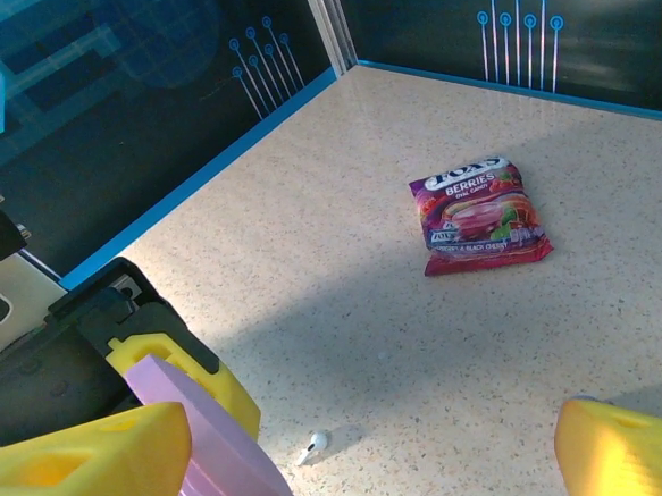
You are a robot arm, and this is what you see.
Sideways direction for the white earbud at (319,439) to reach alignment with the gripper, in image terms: right.
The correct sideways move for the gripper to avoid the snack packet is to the left.
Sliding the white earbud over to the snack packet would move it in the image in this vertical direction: up.
